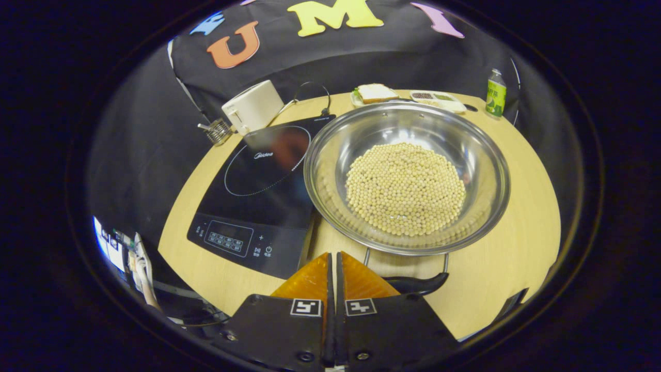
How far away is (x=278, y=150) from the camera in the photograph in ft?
0.974

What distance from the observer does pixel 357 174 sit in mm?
252

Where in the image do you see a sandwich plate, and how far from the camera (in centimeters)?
[375, 93], 40.0 centimeters

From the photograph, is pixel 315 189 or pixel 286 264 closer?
pixel 286 264

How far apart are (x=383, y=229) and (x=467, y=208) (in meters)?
0.125

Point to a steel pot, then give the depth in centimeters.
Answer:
(331, 155), 25.6 centimeters

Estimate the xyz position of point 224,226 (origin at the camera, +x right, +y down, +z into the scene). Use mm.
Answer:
(-163, 63, 210)

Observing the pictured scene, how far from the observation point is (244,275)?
0.661 ft

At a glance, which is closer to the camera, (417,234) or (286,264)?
(286,264)

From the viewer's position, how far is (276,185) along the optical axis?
23.7 centimetres

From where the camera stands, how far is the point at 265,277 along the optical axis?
196 mm

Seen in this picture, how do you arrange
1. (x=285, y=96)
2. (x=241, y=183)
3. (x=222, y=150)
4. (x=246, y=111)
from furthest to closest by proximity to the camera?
(x=285, y=96)
(x=222, y=150)
(x=246, y=111)
(x=241, y=183)

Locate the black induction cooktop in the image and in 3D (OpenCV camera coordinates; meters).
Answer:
(257,186), at (-0.116, -0.006, 0.245)

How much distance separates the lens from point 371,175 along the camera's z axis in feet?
0.808

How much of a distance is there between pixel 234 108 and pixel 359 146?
41.2 cm

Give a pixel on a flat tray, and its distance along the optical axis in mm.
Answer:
(437, 98), 356 mm

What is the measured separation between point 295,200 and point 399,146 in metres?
0.202

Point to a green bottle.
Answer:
(496,93)

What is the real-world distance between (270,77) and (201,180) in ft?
1.919

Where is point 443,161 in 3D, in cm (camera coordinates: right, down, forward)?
(18.6, -5.3, 22.5)

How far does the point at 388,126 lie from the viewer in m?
0.273

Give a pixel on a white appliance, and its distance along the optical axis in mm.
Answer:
(253, 106), 408 mm

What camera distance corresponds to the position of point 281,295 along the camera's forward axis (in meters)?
0.076
